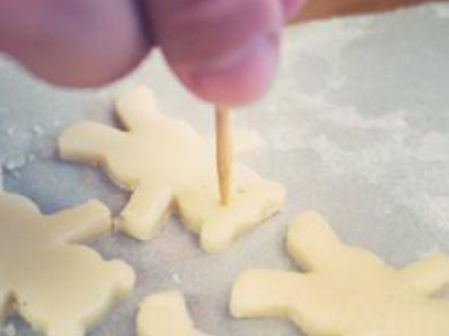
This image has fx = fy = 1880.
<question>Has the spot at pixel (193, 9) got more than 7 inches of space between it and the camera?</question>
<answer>yes</answer>
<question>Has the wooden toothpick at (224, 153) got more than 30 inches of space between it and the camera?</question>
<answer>no</answer>
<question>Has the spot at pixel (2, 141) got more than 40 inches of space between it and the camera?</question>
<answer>no</answer>
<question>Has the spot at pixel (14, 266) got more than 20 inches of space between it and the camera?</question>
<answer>no</answer>
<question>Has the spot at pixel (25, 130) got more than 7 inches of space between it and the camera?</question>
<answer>yes</answer>
